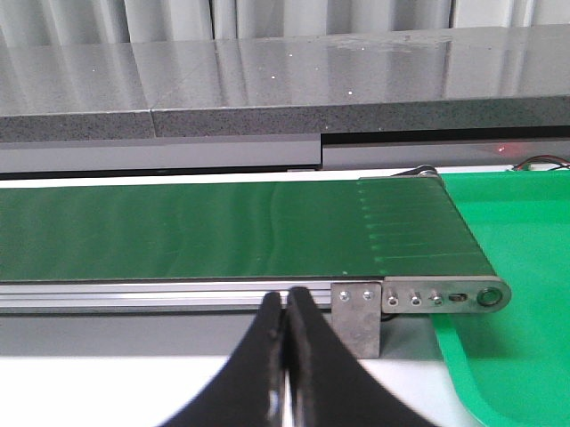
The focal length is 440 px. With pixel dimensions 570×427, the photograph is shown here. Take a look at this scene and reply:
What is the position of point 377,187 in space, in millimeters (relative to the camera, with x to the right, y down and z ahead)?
(88, -15, 405)

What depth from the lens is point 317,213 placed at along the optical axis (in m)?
0.370

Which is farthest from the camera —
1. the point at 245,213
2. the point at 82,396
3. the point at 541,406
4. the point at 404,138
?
the point at 404,138

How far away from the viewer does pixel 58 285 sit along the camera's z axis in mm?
305

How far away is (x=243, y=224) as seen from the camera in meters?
0.359

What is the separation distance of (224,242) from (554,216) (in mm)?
361

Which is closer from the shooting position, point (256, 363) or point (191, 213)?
point (256, 363)

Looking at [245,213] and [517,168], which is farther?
[517,168]

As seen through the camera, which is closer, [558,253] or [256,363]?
[256,363]

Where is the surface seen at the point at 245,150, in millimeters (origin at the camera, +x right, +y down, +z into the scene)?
(-51, -73, 608)

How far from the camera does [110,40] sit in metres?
1.168

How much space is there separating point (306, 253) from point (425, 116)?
1.074ft

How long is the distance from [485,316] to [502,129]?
1.085ft

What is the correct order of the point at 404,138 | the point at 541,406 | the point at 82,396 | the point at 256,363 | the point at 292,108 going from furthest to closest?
the point at 404,138 > the point at 292,108 > the point at 82,396 > the point at 541,406 > the point at 256,363

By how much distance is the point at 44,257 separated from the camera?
33.2cm

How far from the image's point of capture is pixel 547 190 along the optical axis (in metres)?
0.495

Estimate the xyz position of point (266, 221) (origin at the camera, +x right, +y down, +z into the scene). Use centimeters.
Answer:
(-1.3, 1.5, 36.1)

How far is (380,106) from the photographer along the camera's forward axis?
0.558m

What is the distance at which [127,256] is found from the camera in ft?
1.074

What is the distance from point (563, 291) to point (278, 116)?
364 mm

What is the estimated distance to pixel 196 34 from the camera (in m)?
1.148

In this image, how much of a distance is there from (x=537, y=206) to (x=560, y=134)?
6.32 inches

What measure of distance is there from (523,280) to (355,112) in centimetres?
28.1
